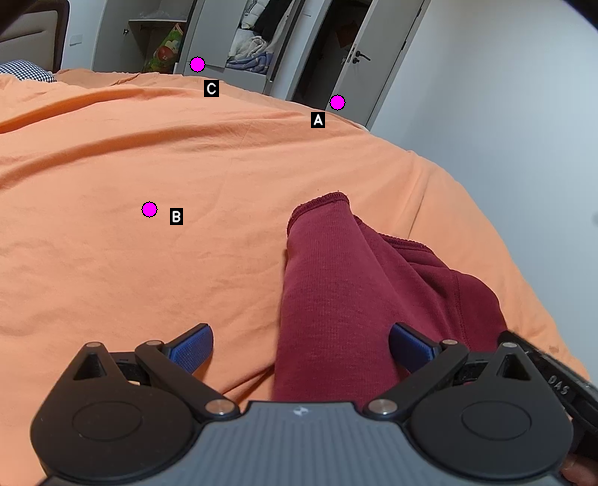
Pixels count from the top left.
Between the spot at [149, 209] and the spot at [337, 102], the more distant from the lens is the spot at [337, 102].
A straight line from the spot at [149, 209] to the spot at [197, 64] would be two hundred sixty-eight centimetres long.
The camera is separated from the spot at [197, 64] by two hundred five centimetres.
